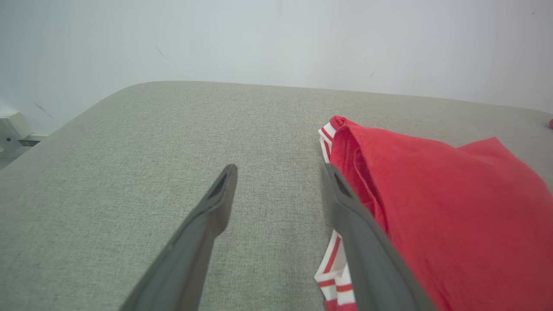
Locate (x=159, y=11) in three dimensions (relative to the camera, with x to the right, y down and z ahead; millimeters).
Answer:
(-296, -388, 500)

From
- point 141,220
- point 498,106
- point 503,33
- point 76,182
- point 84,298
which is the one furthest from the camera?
point 503,33

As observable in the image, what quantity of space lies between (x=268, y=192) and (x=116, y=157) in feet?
0.582

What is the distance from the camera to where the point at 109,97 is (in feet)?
1.226

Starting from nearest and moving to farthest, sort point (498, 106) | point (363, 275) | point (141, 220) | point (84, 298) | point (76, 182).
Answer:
point (363, 275) → point (84, 298) → point (141, 220) → point (76, 182) → point (498, 106)

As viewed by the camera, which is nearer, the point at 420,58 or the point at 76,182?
the point at 76,182

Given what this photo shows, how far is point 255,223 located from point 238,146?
10.4 cm

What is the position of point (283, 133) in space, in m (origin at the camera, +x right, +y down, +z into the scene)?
(0.008, -0.043, 0.270)

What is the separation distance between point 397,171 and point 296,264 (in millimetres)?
114

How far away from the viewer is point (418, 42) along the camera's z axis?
54.2 centimetres

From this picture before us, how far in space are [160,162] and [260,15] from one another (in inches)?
18.98

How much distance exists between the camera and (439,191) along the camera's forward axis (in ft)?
0.556

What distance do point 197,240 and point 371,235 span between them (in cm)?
5.7

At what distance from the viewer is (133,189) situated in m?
0.195

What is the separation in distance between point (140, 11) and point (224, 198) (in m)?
0.661

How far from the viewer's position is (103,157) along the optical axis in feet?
0.743

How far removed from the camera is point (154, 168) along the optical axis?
0.215 m

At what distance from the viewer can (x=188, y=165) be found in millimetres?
219

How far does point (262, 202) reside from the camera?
0.625 feet

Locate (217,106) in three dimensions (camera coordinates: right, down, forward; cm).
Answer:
(-9.4, -9.3, 32.4)

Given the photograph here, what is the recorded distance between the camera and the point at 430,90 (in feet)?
2.017

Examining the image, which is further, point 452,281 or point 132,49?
point 132,49

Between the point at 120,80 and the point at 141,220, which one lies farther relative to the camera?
the point at 120,80
